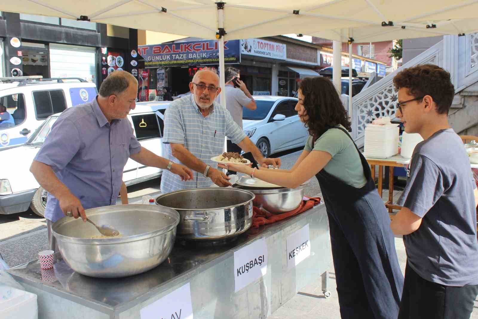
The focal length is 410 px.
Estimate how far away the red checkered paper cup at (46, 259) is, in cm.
184.0
